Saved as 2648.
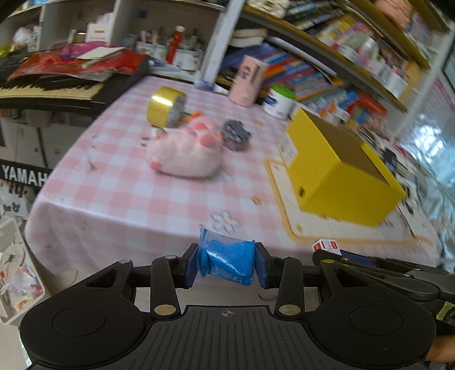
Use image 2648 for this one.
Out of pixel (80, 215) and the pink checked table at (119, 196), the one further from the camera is the pink checked table at (119, 196).
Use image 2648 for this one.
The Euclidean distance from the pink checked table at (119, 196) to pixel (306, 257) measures 293 millimeters.
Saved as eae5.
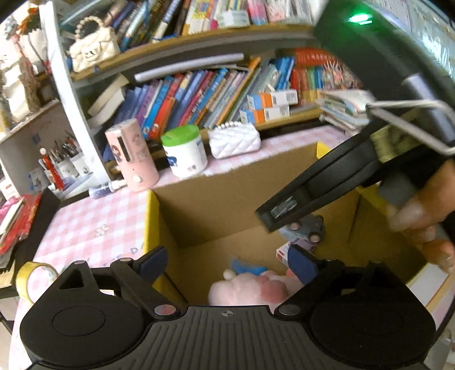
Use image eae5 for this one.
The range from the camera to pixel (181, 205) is 275 millimeters.
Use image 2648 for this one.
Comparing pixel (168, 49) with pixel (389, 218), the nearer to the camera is pixel (389, 218).
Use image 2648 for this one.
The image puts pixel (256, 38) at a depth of 595 millimeters.
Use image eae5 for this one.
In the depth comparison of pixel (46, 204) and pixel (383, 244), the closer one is pixel (383, 244).
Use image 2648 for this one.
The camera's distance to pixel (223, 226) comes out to 286 millimeters.
